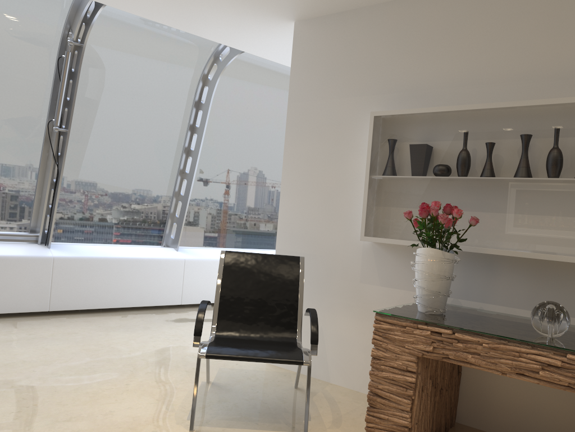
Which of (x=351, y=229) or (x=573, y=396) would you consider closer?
(x=573, y=396)

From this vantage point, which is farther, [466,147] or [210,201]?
[210,201]

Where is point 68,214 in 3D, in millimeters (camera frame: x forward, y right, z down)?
(5720, -2519, -23)

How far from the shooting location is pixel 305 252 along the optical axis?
404 cm

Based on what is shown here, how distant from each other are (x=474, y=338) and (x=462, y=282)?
86 cm

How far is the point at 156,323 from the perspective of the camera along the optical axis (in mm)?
5345

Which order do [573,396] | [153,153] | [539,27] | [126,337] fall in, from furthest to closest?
[153,153]
[126,337]
[539,27]
[573,396]

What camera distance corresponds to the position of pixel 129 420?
286 centimetres

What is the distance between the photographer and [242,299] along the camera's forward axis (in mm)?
3511

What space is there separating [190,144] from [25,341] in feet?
9.90

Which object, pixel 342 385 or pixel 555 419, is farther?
pixel 342 385

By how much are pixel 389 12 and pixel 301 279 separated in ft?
6.80

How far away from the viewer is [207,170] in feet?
21.7

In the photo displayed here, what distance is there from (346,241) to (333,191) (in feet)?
1.33

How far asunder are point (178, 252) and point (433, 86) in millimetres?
3998

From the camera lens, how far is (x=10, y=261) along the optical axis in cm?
499

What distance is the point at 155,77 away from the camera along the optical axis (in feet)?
19.0

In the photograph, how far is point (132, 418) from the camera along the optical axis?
2.88 metres

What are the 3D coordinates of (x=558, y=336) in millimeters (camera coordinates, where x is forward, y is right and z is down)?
(2412, 1312, 583)

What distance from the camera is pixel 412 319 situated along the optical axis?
2.65 meters

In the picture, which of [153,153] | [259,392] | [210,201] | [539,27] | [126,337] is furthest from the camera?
[210,201]

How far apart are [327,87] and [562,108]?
5.79ft

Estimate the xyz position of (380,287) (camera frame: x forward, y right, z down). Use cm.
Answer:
(362, 68, 52)
